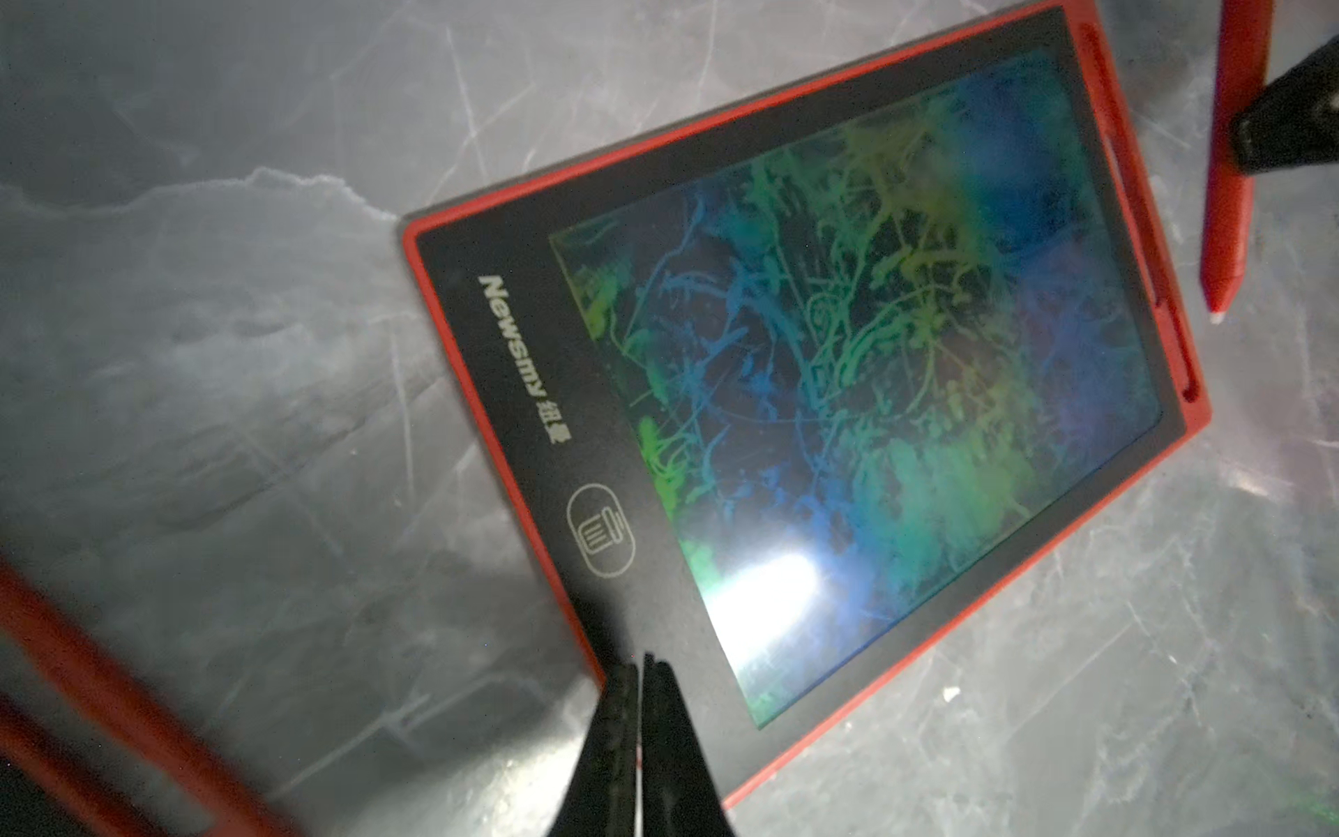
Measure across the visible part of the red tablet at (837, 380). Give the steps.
Real size: about 14.5 cm
Edge pixels: (740, 102), (929, 643)
Size in pixels = sqrt((929 - 740)^2 + (643 - 102)^2) = 573 px
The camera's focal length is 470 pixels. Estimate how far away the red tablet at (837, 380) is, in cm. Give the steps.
Distance from the camera = focal length * real size / size in pixels = 470 * 14.5 / 573 = 11.9 cm
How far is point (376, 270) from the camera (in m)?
0.096
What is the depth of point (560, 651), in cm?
10.5
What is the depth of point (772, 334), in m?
0.118
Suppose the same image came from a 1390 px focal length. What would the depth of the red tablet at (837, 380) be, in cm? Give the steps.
Distance from the camera = focal length * real size / size in pixels = 1390 * 14.5 / 573 = 35.2 cm
